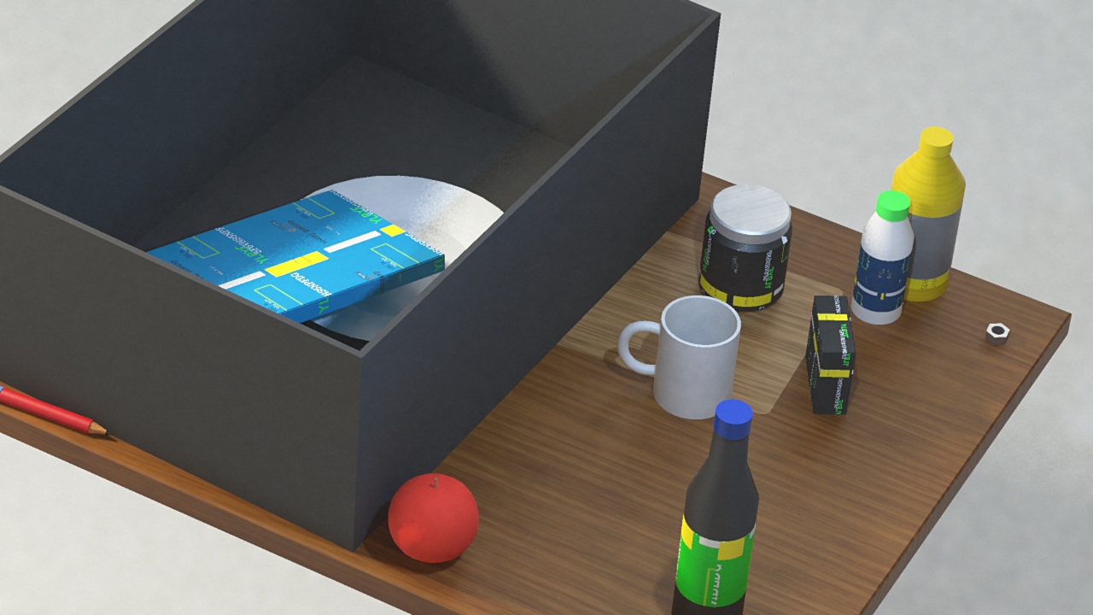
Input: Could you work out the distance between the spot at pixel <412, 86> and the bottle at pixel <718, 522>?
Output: 0.8 m
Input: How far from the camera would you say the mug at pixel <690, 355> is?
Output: 3.2 m
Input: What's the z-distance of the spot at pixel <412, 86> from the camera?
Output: 3.6 m
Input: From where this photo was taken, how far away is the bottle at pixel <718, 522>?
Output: 3.0 m
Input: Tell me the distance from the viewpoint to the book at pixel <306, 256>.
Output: 3.3 m
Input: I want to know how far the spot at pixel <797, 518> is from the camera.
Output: 3.2 m
